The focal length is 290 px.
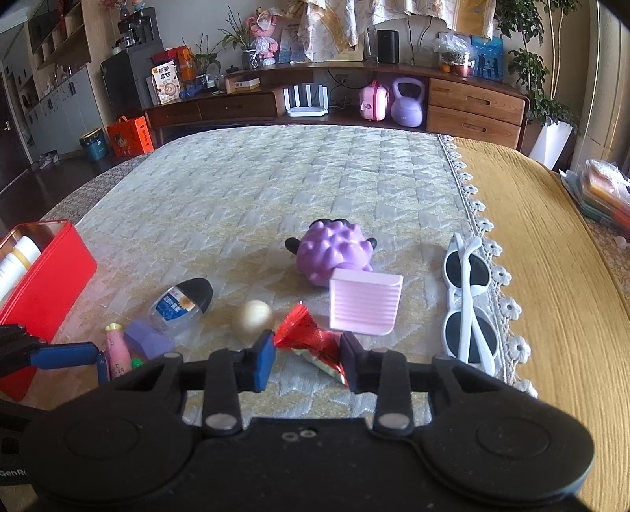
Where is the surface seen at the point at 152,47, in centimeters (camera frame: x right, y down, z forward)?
(-124.5, -175.6, 157.1)

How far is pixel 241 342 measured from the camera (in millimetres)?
185

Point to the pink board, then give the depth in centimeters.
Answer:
[364, 301], 17.1 centimeters

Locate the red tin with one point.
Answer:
[43, 284]

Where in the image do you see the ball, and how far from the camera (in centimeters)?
(252,317), 17.3 centimeters

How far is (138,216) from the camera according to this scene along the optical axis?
32.0 centimetres

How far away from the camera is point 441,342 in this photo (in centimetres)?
17.4

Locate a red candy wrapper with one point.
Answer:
(315, 343)

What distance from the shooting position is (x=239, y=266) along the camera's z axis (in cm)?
23.9

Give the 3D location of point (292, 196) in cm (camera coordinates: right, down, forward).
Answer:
(-1.8, -7.7, 30.9)

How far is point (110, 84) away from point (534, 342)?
2.881 meters

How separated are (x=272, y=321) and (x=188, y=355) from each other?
2.53 inches

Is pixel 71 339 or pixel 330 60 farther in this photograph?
pixel 330 60

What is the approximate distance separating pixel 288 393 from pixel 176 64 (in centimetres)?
243.2

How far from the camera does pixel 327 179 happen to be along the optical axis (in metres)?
0.330

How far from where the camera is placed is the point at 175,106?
169.5 centimetres

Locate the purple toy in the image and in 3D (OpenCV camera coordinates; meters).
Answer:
(335, 256), at (0.016, -0.007, 0.182)

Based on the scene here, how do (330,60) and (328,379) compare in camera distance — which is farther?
(330,60)

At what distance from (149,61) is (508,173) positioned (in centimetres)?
249.3

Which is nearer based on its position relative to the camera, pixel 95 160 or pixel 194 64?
pixel 194 64

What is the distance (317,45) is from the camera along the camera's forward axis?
1.334m

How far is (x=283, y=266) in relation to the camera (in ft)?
0.774
